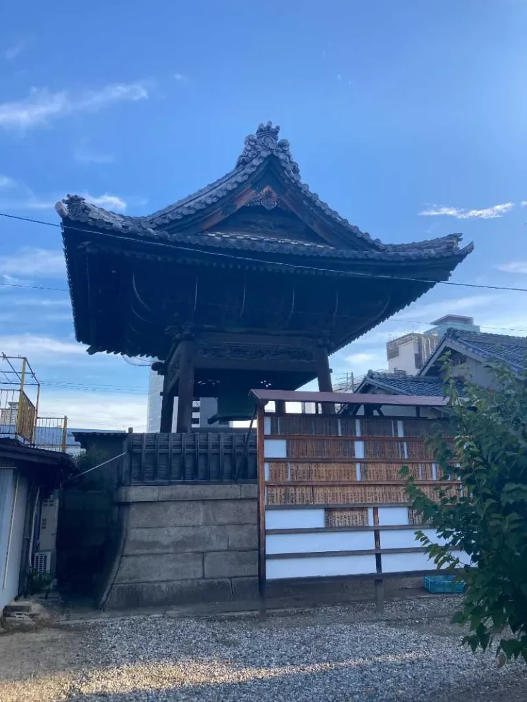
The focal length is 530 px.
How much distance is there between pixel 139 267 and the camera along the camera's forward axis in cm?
1081

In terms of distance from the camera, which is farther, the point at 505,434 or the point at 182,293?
the point at 182,293

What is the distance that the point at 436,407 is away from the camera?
986cm

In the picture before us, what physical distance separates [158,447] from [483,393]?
688 centimetres

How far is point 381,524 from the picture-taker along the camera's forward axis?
934 centimetres

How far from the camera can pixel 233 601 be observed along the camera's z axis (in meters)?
9.49

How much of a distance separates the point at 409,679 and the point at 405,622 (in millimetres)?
2597

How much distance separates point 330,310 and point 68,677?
28.9 feet

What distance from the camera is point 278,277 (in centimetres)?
1158

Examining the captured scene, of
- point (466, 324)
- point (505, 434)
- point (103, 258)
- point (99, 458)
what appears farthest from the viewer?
point (466, 324)

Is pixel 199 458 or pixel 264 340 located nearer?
pixel 199 458

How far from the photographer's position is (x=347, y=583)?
33.3 feet

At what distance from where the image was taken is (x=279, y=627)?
8172 millimetres

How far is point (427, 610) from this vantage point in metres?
9.18

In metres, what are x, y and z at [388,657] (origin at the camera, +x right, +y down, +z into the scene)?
(1.61, 3.95, 6.79)

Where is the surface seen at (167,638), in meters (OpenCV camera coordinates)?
(-1.38, 4.15, 7.62)

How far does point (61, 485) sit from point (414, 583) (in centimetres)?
1058

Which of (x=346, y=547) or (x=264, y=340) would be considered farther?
(x=264, y=340)

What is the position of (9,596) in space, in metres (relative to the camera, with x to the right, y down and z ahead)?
(-4.91, 4.75, 10.23)

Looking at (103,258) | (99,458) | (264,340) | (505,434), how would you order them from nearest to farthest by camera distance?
1. (505,434)
2. (103,258)
3. (264,340)
4. (99,458)

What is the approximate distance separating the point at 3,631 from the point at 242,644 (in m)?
4.09

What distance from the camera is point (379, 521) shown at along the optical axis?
30.7 ft

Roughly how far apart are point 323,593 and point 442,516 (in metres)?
5.87
